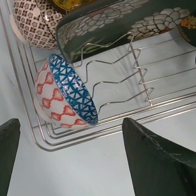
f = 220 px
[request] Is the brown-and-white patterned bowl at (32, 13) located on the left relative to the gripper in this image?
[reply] Yes.
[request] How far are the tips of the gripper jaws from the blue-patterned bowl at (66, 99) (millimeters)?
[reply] 96 millimeters.
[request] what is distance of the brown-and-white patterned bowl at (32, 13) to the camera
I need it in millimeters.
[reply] 288 millimeters.
